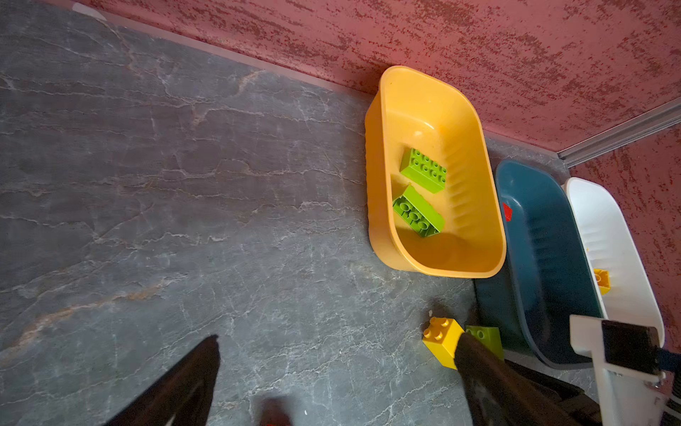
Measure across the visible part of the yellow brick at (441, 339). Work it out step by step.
True size: about 4.5 cm
Edges: (437, 358), (447, 318)
Apparent size = sqrt((447 - 437)^2 + (358 - 318)^2) = 41 px
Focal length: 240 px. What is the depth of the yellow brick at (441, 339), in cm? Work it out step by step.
Depth = focal length * true size / apparent size = 240 * 4.5 / 41 = 26.3 cm
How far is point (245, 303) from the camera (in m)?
0.221
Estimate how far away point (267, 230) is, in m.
0.248
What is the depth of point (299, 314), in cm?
23.6
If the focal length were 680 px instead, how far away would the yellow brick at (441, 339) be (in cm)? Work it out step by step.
Depth = focal length * true size / apparent size = 680 * 4.5 / 41 = 74.6 cm
